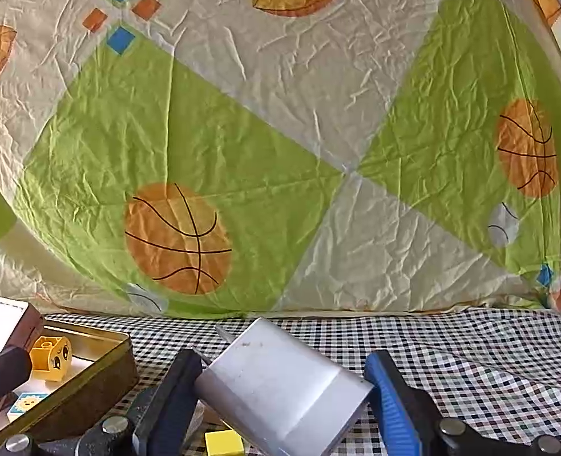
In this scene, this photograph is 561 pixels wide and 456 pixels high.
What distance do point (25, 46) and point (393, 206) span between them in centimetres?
66.5

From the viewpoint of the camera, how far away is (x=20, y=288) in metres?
0.497

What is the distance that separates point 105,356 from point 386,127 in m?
0.436

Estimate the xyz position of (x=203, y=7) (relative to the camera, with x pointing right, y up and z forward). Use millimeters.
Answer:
(-112, 329, 437)

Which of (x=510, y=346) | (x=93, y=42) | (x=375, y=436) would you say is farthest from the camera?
(x=93, y=42)

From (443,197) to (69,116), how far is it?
56.4cm

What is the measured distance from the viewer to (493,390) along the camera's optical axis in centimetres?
27.6

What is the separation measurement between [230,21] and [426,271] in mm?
456

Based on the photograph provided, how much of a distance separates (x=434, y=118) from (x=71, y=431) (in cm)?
56.1

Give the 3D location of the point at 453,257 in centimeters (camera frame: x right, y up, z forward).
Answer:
(25.2, -3.8, 46.8)

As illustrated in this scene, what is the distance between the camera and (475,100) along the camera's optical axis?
447 mm

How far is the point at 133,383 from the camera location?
12.56 inches

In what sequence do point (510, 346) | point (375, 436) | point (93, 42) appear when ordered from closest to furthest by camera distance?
point (375, 436) < point (510, 346) < point (93, 42)

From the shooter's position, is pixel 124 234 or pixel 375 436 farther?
pixel 124 234

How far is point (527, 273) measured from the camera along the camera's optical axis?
0.458 metres

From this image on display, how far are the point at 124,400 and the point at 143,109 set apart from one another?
37.4 centimetres

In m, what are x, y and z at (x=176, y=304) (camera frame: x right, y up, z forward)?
(-0.155, -0.111, 0.495)

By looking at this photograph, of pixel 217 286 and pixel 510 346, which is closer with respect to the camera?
pixel 510 346

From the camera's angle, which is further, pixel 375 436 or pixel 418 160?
pixel 418 160

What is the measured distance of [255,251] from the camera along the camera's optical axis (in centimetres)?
47.0

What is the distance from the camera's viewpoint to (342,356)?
38.0 cm

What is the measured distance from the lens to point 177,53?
442mm

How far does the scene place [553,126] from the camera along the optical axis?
0.443 meters
